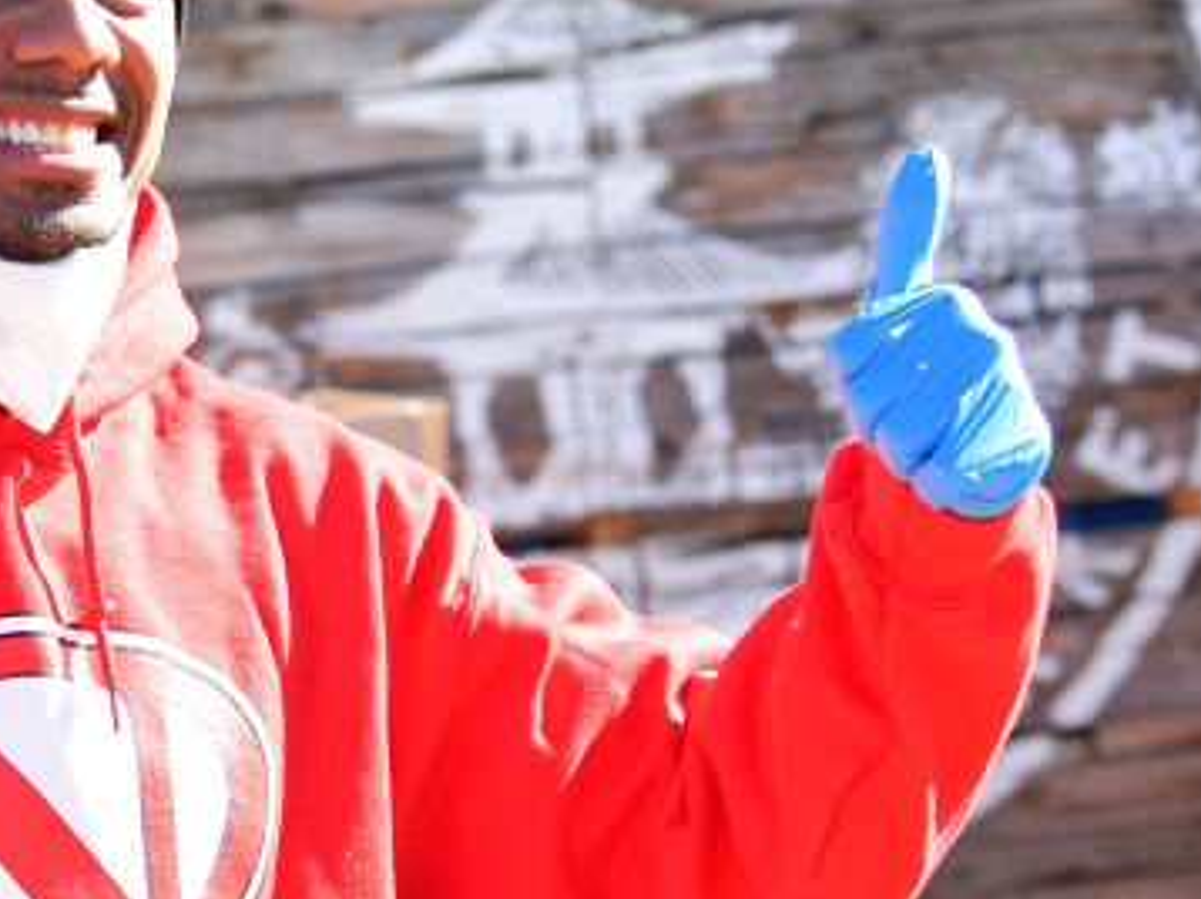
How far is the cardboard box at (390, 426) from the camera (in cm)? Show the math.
Endpoints: (303, 393), (450, 467)
True size ≈ 21.1 cm
Apparent size = √((450 - 303)² + (467 - 393)²) = 165 px
Focal length ≈ 3510 px
Distance = focal length × true size / apparent size = 3510 × 21.1 / 165 = 448.9 cm
